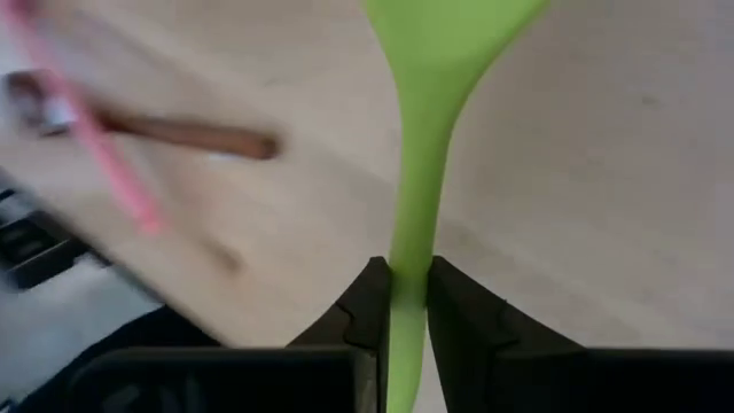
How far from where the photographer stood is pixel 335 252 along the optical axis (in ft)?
0.591

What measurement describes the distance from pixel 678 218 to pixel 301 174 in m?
0.137

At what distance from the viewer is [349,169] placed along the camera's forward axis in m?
0.155

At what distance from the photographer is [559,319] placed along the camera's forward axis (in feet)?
0.466

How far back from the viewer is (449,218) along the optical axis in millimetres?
144

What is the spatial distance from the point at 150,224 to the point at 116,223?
0.093 m

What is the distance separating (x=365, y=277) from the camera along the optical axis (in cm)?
9.0

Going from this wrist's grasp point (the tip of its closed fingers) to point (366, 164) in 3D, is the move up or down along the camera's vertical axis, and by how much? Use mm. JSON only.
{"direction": "up", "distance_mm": 37}

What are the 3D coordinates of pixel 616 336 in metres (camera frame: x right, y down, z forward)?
(0.090, 0.046, 0.135)

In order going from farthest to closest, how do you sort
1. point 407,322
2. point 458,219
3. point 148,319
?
point 148,319 → point 458,219 → point 407,322

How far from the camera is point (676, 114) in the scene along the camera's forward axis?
10.0 cm

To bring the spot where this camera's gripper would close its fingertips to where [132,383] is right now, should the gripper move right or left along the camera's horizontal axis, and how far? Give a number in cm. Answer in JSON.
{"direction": "left", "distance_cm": 3.3}

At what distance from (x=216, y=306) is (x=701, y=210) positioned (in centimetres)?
25.7

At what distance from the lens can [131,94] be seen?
0.643 ft

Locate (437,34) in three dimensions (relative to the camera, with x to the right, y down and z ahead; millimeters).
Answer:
(13, -33, 69)

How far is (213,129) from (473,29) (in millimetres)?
145

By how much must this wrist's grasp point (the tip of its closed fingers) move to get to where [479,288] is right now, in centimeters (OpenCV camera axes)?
(1.4, -0.1, -2.7)

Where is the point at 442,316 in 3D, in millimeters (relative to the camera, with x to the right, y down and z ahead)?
(16, 24, 84)

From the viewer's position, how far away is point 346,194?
0.529 feet

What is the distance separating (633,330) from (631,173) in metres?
0.060

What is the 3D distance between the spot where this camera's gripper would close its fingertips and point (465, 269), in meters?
0.051

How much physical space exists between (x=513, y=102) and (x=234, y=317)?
0.217 m

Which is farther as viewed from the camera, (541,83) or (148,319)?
(148,319)

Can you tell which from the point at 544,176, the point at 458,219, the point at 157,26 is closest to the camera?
the point at 544,176

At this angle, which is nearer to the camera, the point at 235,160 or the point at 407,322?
the point at 407,322

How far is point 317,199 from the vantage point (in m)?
0.170

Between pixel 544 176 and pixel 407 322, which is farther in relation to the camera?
pixel 544 176
